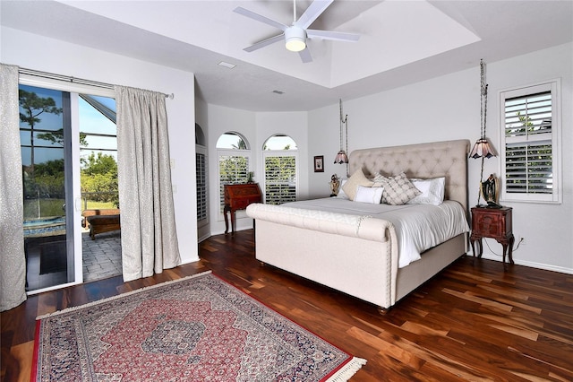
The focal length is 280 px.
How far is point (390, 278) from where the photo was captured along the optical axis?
240cm

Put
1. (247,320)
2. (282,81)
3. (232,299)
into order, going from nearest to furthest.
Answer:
(247,320) → (232,299) → (282,81)

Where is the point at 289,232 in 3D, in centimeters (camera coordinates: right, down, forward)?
(4, 50, 330)

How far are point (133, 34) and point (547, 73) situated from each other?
16.0ft

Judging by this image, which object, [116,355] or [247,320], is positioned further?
[247,320]

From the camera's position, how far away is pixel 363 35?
13.0 feet

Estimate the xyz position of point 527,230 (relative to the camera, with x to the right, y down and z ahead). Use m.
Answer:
(3.17, 0.51, 3.62)

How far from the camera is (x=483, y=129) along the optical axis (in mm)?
3914

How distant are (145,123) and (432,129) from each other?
14.0 ft

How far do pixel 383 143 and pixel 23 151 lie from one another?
509cm

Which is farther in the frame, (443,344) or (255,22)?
(255,22)

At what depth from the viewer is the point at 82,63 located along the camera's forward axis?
3.15m

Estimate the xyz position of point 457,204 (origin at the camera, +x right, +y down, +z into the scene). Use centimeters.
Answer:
(238, 19, 382)

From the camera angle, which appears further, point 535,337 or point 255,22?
point 255,22

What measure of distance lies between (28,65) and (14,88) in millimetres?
302

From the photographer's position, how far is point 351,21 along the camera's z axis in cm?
380

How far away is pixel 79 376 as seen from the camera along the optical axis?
174 centimetres

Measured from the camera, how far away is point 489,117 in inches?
152

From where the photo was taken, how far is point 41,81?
9.42ft

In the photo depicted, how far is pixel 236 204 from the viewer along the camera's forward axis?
5844 mm

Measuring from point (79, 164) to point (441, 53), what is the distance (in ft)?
15.2

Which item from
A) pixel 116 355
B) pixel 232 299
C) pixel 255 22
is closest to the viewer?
pixel 116 355

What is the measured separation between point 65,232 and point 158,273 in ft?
3.74
